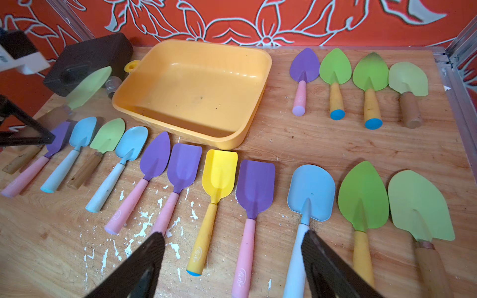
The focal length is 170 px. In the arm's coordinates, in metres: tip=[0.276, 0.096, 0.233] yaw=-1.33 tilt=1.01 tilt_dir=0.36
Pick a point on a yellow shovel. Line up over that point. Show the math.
Yellow shovel: at (221, 160)
Going straight down, the gripper lands at: (258, 249)
Offset right in the picture ≈ -0.067 m
Offset up in the picture ≈ 0.148 m
Picture right, in the arm's axes = (cos(yaw), sin(yaw)) = (cos(-1.33), sin(-1.33)) = (0.238, -0.971)
Picture up, in the arm's axes = (-sin(yaw), cos(yaw)) = (0.971, 0.238)
Move = offset right × picture right + offset up × picture up = -0.067 × (0.238, -0.971) + 0.148 × (0.971, 0.238) = (0.128, 0.100) m
Target = tip + move = (0.276, 0.096) + (0.128, 0.100) = (0.404, 0.196) m
Length of the move = √(0.128² + 0.100²) = 0.162 m
Lined up to begin with (within 0.02 m)? 0.162 ≥ 0.02, so no
